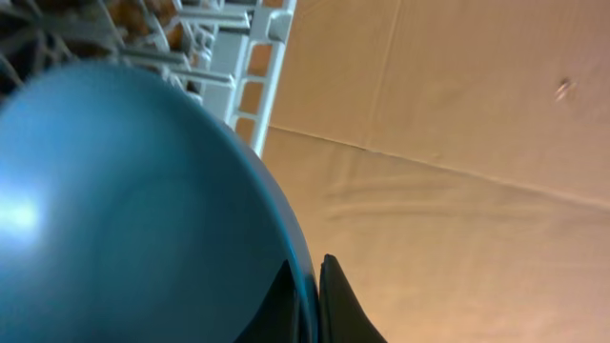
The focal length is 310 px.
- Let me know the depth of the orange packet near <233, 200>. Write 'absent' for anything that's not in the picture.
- absent
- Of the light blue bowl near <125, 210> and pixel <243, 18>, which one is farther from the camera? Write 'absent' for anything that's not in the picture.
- Pixel <243, 18>
